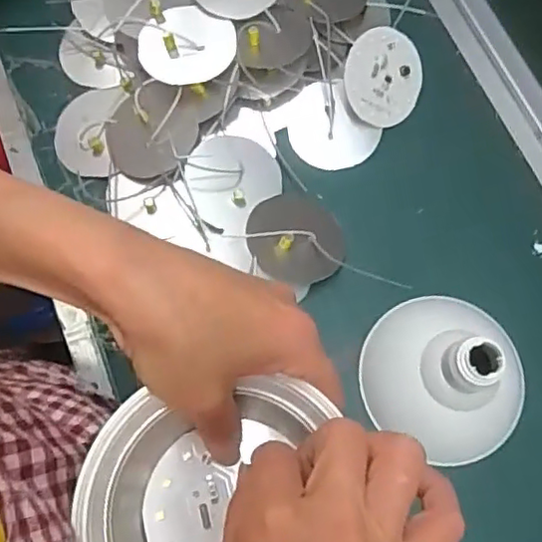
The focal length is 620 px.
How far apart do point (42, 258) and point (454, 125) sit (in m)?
0.367

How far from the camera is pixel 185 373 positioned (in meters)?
0.227

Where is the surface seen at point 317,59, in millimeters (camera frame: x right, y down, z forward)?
(37, -169, 483)

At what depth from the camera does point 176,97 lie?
46.1cm

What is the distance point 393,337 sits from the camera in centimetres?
44.0

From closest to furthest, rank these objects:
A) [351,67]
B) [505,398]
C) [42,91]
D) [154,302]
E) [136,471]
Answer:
[154,302]
[136,471]
[505,398]
[351,67]
[42,91]

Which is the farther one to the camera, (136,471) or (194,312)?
(136,471)

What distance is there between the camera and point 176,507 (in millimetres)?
275

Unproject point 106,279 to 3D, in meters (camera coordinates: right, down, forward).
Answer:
(-0.058, 0.003, 0.219)

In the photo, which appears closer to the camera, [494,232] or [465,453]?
[465,453]

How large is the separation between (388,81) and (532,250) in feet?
0.566

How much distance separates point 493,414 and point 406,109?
9.53 inches

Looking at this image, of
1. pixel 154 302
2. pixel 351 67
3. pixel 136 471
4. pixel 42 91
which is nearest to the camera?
pixel 154 302

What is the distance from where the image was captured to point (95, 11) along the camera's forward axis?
0.504 meters

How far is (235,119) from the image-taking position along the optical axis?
49.9 centimetres

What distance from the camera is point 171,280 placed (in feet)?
0.731

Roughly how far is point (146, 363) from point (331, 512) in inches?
3.27

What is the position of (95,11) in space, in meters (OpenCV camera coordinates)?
(-0.145, -0.214, 0.504)

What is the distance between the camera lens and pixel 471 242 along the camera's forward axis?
0.471 metres

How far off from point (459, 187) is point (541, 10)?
8.70 inches

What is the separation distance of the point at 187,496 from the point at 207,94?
0.297 metres

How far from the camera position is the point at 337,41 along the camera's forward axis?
49.4cm

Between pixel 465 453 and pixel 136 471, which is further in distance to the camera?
pixel 465 453
